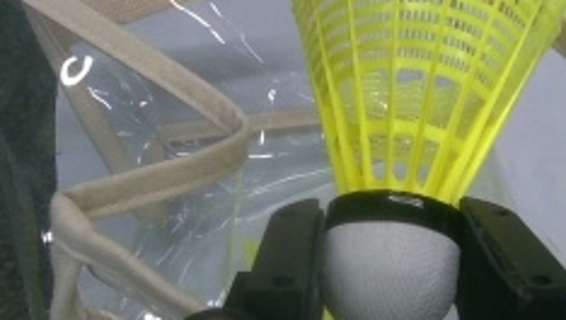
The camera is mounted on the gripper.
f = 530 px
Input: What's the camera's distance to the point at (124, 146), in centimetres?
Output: ~24.9 cm
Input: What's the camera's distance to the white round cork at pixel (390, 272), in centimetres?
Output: ~8.7 cm
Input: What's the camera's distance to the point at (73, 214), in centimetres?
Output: ~12.9 cm
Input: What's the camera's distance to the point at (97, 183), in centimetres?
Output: ~13.7 cm
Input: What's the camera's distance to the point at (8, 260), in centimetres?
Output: ~93.7 cm
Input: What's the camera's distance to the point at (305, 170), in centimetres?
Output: ~30.7 cm
